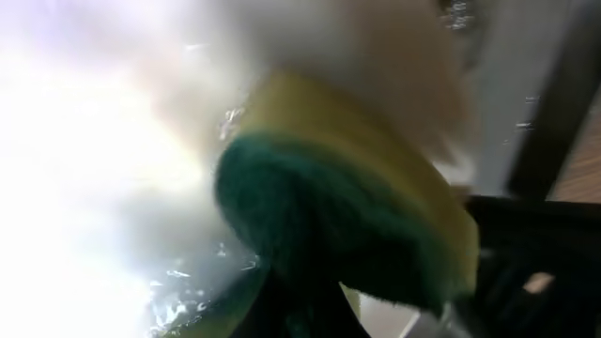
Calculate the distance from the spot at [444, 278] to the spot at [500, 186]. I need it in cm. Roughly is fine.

Approximately 7 centimeters

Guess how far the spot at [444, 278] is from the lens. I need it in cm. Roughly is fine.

Approximately 10 centimeters

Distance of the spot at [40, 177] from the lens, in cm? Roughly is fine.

Approximately 7 centimeters

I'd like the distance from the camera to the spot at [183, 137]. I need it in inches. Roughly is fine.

Approximately 3 inches

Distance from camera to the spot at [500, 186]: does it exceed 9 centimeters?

Yes

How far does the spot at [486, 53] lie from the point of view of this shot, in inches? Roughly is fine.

Approximately 4 inches

